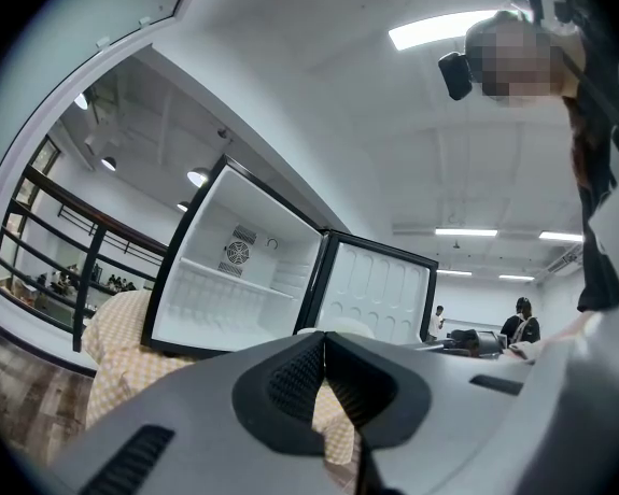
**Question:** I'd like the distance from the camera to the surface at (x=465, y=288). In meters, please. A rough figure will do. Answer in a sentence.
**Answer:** Along the camera's viewing axis, the surface at (x=465, y=288) is 3.90m out.

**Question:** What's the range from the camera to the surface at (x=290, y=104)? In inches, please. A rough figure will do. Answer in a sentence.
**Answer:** The z-distance from the camera to the surface at (x=290, y=104) is 61in.

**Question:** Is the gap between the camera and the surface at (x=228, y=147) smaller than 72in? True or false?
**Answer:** false

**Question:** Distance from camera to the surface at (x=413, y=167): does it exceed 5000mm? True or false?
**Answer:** false

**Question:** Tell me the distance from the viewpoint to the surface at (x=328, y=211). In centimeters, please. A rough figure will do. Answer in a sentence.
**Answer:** The range from the camera to the surface at (x=328, y=211) is 224cm.

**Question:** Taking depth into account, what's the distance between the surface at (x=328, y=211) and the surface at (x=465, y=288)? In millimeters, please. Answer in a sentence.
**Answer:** Going straight from the surface at (x=328, y=211) to the surface at (x=465, y=288) covers 5415mm.

